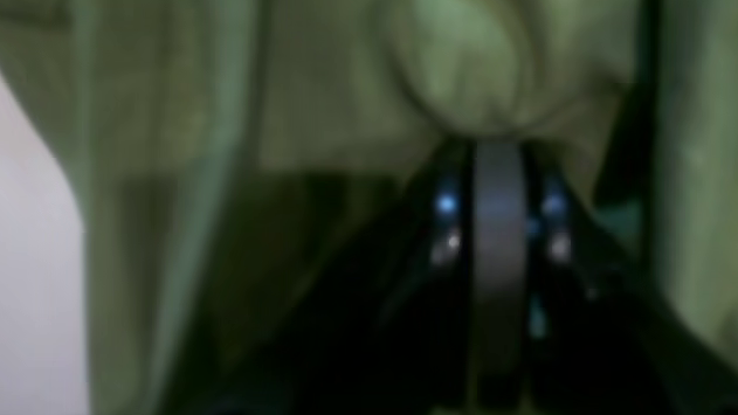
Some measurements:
Estimate the distance from the camera to the spot at pixel x=59, y=211. I need it in cm.
Answer: Maybe 11.5 cm.
Estimate the distance from the camera to the spot at pixel x=415, y=265. I need it in cm.
Answer: Maybe 8.8 cm.
Estimate the distance from the camera to the spot at pixel x=529, y=77. I need it in cm.
Answer: Maybe 11.0 cm.
Estimate the distance from the camera to the spot at pixel x=25, y=249. I need it in cm.
Answer: Maybe 11.9 cm.
